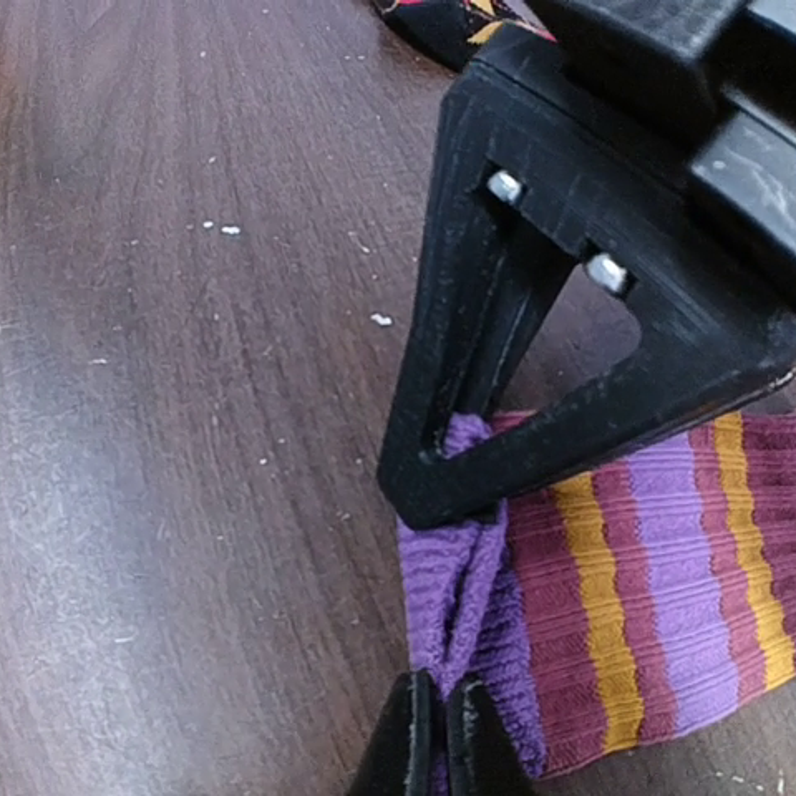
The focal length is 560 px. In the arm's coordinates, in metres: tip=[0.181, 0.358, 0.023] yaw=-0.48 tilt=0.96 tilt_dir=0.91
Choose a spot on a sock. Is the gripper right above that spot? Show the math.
Sock: at (642, 596)
Going straight down, the gripper lands at: (440, 695)
Offset right in the picture ≈ 0.052 m
Offset up in the picture ≈ 0.019 m
Picture right, in the arm's axes = (cos(yaw), sin(yaw)) = (cos(-0.48), sin(-0.48)) = (0.887, -0.462)
Picture up, in the arm's axes = (-sin(yaw), cos(yaw)) = (0.462, 0.887)
Move = offset right * picture right + offset up * picture up = 0.052 * (0.887, -0.462) + 0.019 * (0.462, 0.887) = (0.055, -0.007) m
Target = tip + move = (0.181, 0.358) + (0.055, -0.007) = (0.236, 0.351) m
Length of the move = sqrt(0.055^2 + (-0.007)^2) = 0.055 m
Lined up (within 0.02 m)? 0.055 >= 0.02, so no
